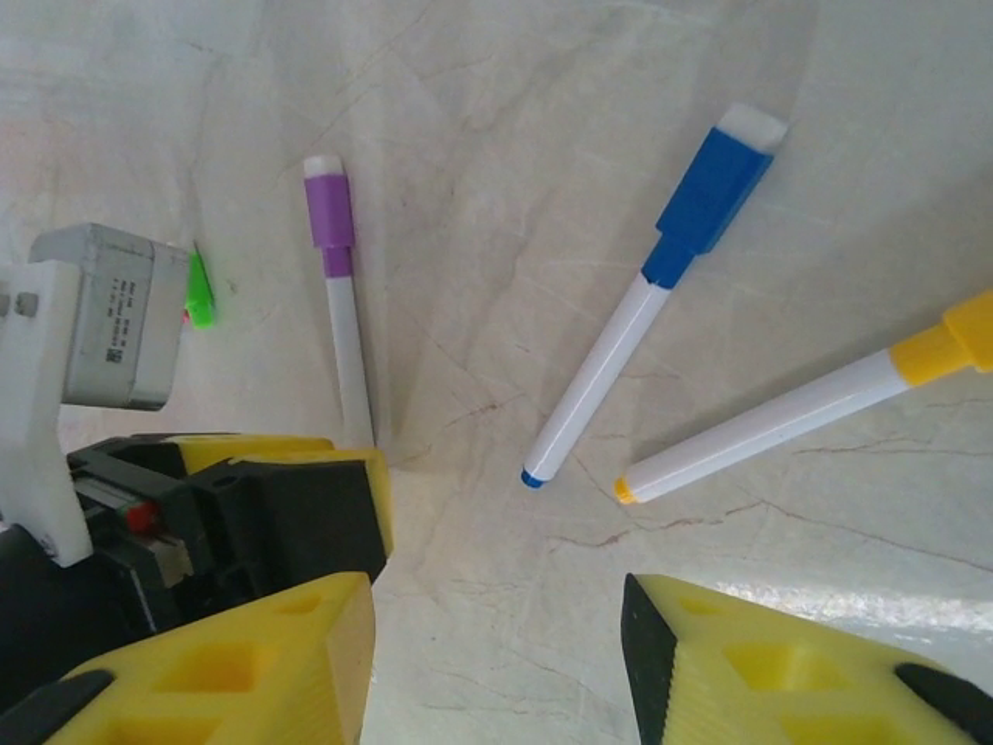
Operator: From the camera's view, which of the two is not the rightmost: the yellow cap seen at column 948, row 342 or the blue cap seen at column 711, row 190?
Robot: The blue cap.
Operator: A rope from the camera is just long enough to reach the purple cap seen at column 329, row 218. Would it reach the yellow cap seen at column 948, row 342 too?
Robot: Yes.
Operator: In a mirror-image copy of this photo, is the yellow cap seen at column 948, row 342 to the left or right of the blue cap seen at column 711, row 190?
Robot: Left.
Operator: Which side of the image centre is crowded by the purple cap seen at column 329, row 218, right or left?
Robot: Left.
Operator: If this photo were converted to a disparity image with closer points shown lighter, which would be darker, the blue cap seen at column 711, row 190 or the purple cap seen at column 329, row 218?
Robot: The purple cap.
